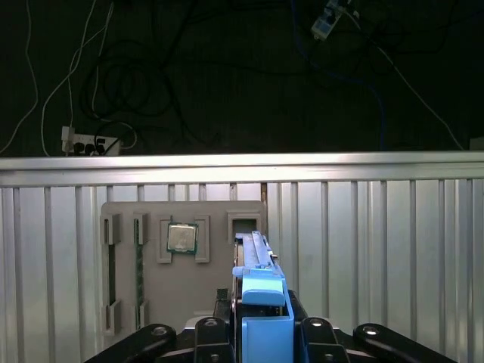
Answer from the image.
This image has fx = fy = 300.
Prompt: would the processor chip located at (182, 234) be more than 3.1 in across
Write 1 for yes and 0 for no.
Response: 0

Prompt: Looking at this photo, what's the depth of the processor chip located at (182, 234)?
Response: 366 mm

